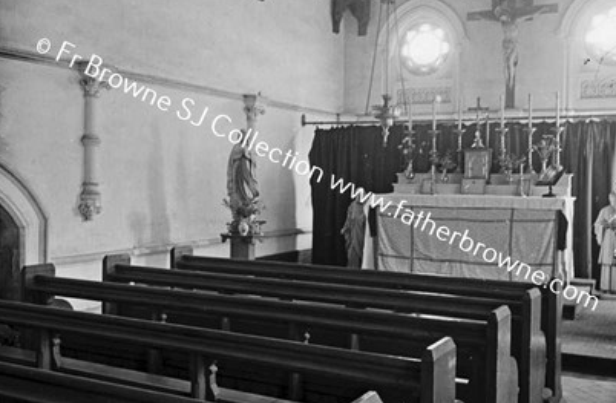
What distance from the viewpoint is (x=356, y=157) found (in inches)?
413

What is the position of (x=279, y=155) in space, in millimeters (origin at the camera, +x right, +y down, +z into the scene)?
(-415, -677, 10089)

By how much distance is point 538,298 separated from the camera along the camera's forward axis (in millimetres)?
4024

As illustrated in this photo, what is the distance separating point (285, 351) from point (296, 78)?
8339mm

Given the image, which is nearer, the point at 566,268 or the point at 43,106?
the point at 43,106

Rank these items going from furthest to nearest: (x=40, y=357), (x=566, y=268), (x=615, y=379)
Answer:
(x=566, y=268)
(x=615, y=379)
(x=40, y=357)

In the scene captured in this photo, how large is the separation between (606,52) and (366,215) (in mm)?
4588

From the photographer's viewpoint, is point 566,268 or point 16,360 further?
point 566,268

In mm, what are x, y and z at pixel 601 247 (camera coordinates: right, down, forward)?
(3733, 583, 8727)

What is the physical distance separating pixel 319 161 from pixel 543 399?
21.8ft

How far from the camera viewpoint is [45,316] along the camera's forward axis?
316cm

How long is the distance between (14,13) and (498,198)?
5.48 meters

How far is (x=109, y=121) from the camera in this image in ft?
23.2

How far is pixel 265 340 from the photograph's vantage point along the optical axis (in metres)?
2.62

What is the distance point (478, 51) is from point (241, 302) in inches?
337

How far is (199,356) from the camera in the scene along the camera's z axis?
273 cm

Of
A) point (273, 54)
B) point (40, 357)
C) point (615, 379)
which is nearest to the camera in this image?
point (40, 357)

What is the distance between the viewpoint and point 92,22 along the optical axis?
6817 millimetres

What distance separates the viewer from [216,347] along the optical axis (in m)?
2.67

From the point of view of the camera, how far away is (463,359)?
3.60 meters

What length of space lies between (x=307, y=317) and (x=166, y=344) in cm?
76

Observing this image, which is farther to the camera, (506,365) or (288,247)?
(288,247)

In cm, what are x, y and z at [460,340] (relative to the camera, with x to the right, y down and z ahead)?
(73, 66, 330)
